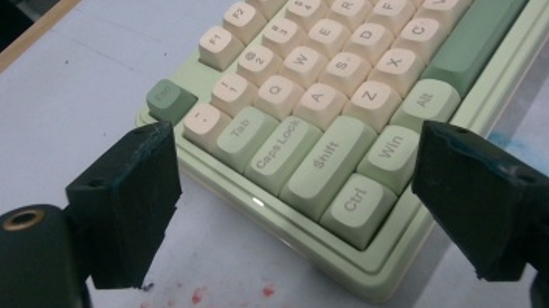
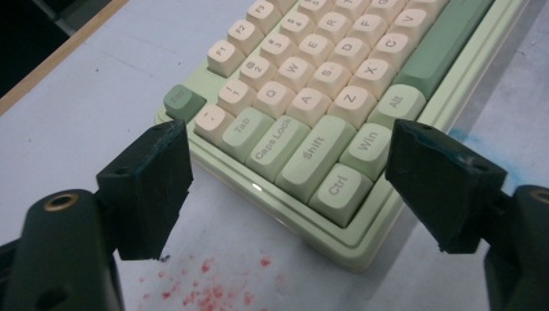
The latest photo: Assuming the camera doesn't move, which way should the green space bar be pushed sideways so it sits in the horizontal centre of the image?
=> left
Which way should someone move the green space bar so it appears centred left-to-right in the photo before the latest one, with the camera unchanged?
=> left
